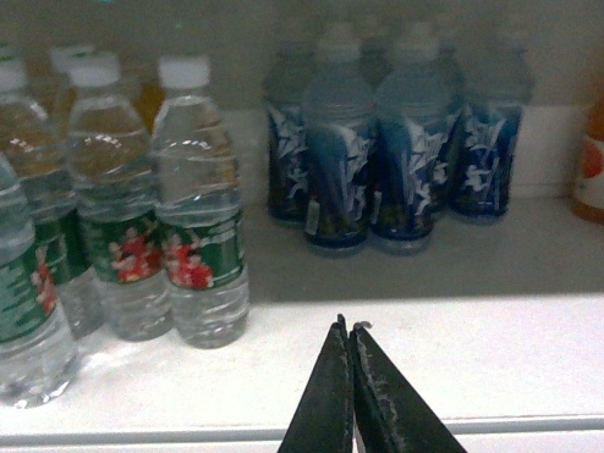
I need the width of the bottle at (x=195, y=163).
A: 0.8 centimetres B: 5.8 centimetres C: 3.0 centimetres D: 1.6 centimetres
Answer: B
